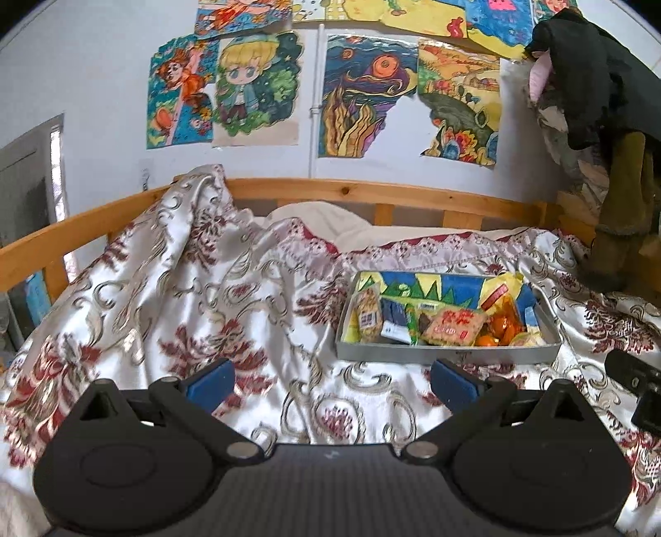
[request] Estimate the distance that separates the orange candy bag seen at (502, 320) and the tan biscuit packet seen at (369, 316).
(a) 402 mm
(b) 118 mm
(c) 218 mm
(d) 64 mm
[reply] c
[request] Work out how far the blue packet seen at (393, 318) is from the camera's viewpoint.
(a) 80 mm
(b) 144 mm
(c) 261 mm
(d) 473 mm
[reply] d
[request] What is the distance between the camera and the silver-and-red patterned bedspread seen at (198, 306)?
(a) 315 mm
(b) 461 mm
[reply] b
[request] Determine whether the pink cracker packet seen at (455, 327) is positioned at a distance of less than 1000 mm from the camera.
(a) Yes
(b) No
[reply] a
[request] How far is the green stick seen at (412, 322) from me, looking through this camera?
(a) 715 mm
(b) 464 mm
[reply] b
